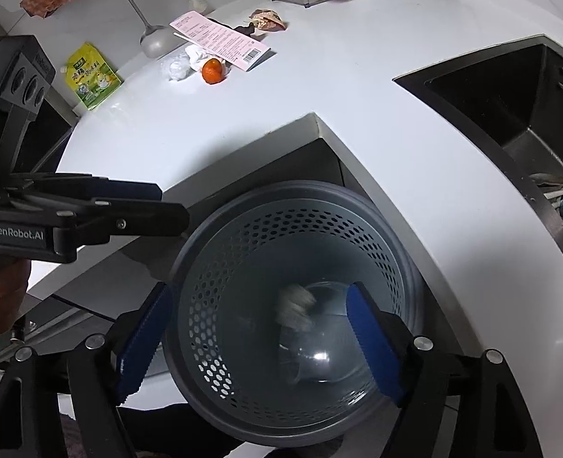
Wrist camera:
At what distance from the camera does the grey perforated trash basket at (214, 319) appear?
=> The z-distance from the camera to the grey perforated trash basket at (214, 319) is 33.9 centimetres.
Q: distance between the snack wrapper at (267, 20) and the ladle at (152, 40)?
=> distance from the snack wrapper at (267, 20) to the ladle at (152, 40) is roughly 33.1 centimetres
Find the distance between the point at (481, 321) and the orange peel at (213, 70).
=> Between the point at (481, 321) and the orange peel at (213, 70), the distance is 41.0 centimetres.
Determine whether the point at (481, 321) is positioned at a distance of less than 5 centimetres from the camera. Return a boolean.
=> False
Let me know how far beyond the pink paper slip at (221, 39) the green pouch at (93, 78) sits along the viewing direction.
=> Relative to the pink paper slip at (221, 39), the green pouch at (93, 78) is further back by 18.5 centimetres.
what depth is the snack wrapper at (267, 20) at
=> The estimated depth of the snack wrapper at (267, 20) from the camera is 37.7 centimetres.
